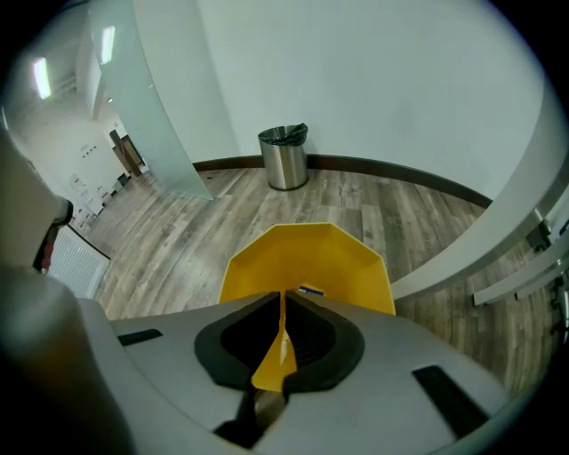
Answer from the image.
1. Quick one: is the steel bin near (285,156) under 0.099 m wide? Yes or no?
no
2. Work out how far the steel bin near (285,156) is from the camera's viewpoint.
59.5 cm
